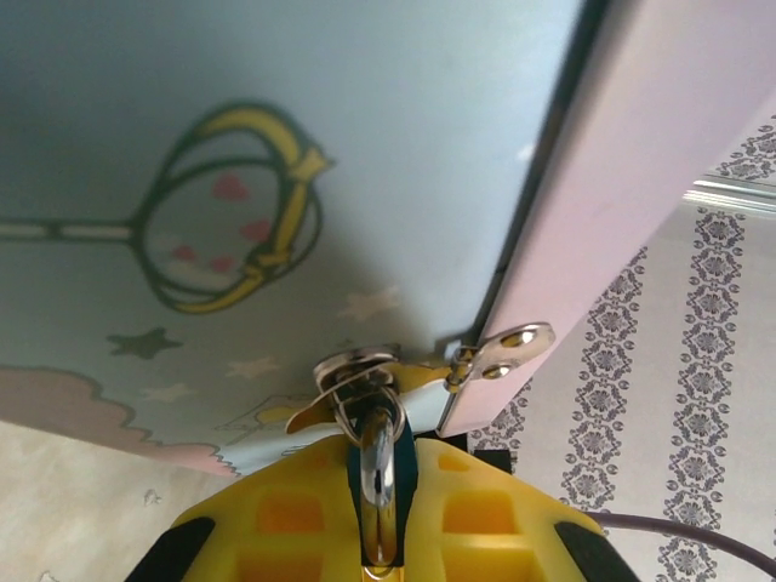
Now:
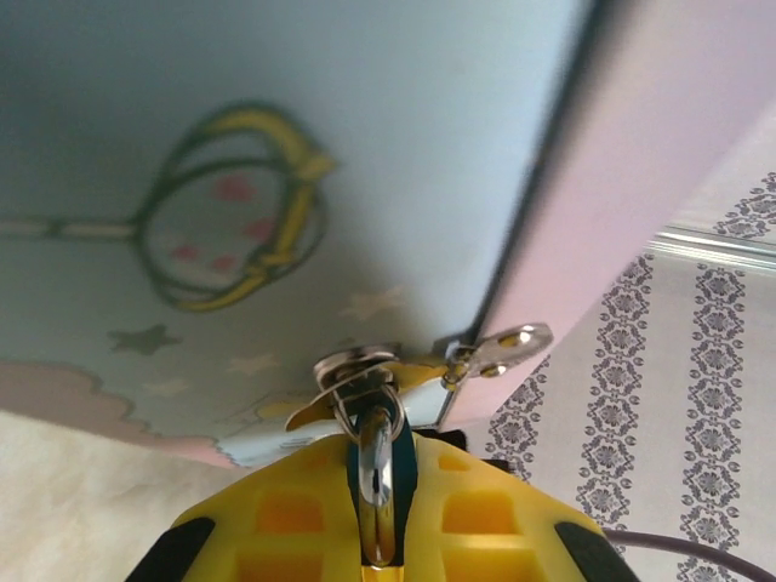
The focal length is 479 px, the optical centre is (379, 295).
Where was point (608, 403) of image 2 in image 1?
[596, 388]
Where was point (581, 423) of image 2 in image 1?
[569, 409]
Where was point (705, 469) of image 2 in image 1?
[691, 454]
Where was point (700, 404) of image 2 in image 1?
[689, 388]
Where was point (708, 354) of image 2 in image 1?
[700, 337]
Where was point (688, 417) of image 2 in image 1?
[677, 402]
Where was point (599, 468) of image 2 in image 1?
[586, 454]
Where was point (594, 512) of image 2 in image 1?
[579, 497]
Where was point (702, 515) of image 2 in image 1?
[686, 500]
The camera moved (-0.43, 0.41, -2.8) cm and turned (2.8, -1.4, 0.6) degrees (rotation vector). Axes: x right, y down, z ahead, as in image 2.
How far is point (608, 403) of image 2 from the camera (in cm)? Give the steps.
In image 1: (596, 388)
Lens distortion: small
Without the rotation = (596, 388) rotated by (-2.8, 1.4, -0.6) degrees = (614, 411)
Shift in y = 411 - 403 = 8 px, too small to triangulate
Depth ≈ 70.2 cm
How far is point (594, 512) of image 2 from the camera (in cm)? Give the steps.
In image 1: (579, 497)
Lens distortion: small
Without the rotation = (579, 497) rotated by (-2.8, 1.4, -0.6) degrees = (600, 525)
Shift in y = 525 - 512 = 13 px
Pixels from centre = 525 - 295 = 230 px
Depth = (focal length · move down - pixels from centre · move ahead) / shift = (479 · 0.41 - 230 · (-2.8)) / 13 = (196.39 - (-644)) / 13 = 840.39 / 13 = 64.6 cm
